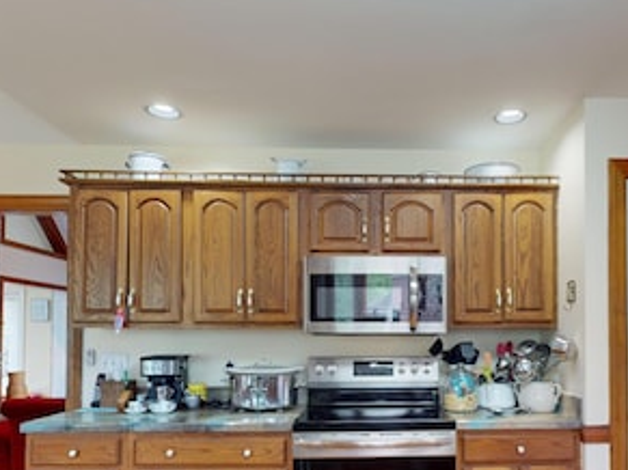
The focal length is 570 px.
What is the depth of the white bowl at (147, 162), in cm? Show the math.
Endpoints: (125, 162), (169, 164)
Physical size ≈ 23.3 cm
Size in pixels = √((169 − 125)² + (164 − 162)²) = 44 px
Depth = focal length × physical size ÷ size in pixels = 570 × 23.3 ÷ 44 = 301.8 cm
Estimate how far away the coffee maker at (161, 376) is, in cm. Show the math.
Endpoints: (179, 354), (179, 405)
Physical size ≈ 28.0 cm
Size in pixels = 405 − 354 = 51 px
Depth = focal length × physical size ÷ size in pixels = 570 × 28.0 ÷ 51 = 312.9 cm
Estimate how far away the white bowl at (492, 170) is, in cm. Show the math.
Endpoints: (463, 170), (521, 170)
Physical size ≈ 30.9 cm
Size in pixels = 521 − 463 = 58 px
Depth = focal length × physical size ÷ size in pixels = 570 × 30.9 ÷ 58 = 303.7 cm
